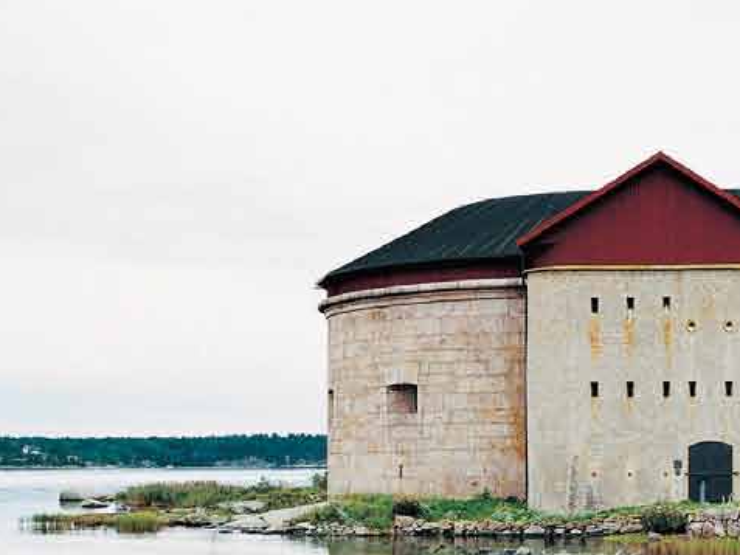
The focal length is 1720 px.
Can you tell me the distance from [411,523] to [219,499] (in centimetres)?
1852

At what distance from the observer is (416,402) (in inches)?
1732

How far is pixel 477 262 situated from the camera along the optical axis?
139 feet

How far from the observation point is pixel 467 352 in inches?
1680

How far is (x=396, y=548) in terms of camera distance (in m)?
37.1

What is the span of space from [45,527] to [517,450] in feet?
49.2

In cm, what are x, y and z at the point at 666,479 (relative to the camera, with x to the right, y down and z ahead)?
(662, 454, 3819)

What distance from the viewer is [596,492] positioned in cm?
3855

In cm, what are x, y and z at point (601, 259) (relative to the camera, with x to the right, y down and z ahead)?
(517, -42, 3857)

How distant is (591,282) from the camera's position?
3845 centimetres

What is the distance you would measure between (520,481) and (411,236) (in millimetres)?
8660

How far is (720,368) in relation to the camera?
37964mm

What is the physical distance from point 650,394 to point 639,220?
392 cm

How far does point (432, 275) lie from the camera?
4344 cm

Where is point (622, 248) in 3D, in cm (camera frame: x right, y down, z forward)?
(565, -66, 3848)

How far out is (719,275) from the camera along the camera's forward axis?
38046 mm
